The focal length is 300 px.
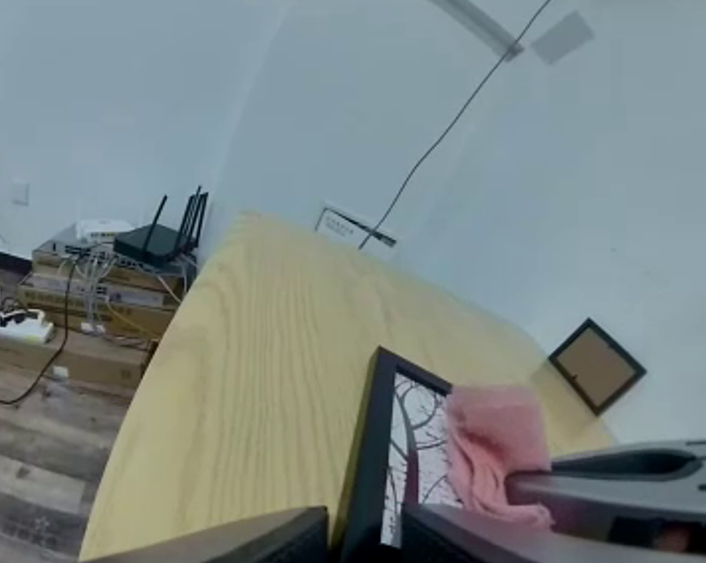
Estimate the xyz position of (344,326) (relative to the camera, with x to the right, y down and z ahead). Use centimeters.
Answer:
(-0.7, 3.6, 24.4)

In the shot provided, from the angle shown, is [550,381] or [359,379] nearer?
[359,379]

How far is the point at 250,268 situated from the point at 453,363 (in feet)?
0.696

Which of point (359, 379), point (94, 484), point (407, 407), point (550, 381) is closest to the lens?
point (407, 407)

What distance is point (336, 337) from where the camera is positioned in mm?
222

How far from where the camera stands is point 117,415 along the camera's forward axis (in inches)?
27.25

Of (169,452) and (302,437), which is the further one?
(302,437)

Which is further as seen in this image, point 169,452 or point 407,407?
point 407,407

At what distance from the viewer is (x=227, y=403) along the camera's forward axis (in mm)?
127

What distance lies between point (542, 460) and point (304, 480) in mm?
112

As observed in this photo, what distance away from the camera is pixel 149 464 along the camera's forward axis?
0.085 meters

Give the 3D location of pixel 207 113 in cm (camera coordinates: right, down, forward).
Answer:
(-44.1, -53.4, 86.4)

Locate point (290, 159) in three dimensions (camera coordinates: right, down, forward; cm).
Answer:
(-19.2, -38.5, 93.5)

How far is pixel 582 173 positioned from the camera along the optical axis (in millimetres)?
624

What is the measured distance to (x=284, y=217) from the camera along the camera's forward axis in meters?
1.002

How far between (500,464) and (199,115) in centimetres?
111.0

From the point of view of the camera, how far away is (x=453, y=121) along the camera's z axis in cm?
93.0

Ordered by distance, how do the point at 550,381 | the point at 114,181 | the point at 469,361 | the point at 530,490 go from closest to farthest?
the point at 530,490 < the point at 469,361 < the point at 550,381 < the point at 114,181

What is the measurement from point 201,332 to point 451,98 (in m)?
1.043

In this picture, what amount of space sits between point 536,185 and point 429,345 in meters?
0.699

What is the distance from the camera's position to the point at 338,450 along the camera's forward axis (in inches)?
5.07

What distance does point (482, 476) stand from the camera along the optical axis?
11.7cm
